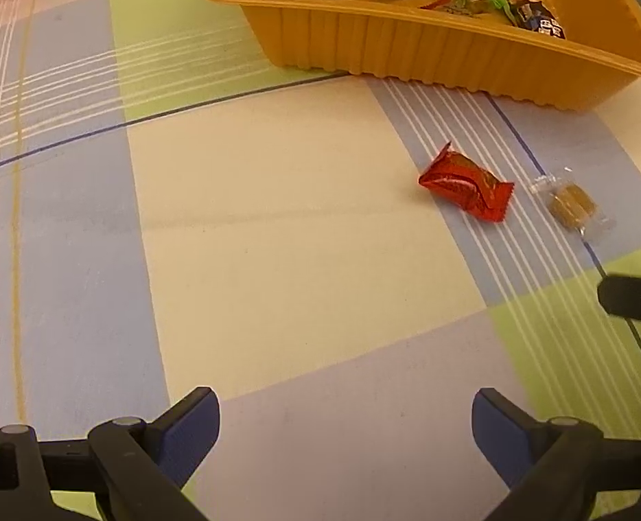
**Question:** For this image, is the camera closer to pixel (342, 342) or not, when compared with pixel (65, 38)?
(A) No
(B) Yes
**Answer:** (B)

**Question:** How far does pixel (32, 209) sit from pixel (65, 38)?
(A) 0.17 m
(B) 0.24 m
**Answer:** (A)

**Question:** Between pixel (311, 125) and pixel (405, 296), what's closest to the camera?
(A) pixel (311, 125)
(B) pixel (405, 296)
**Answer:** (B)

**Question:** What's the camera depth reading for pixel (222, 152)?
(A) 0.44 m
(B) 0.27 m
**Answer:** (B)

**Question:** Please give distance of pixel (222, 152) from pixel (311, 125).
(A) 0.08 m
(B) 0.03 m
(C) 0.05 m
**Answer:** (C)

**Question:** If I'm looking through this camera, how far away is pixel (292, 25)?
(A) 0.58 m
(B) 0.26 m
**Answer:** (B)

